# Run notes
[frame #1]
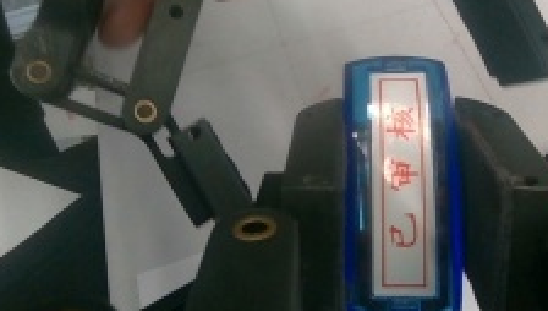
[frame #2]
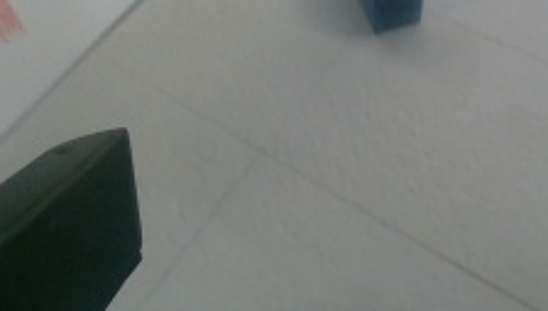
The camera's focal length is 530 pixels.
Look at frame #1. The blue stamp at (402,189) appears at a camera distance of 9cm.
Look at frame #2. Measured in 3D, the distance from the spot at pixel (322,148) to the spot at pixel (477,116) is 6cm.
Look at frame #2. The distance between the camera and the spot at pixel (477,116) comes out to 19cm.
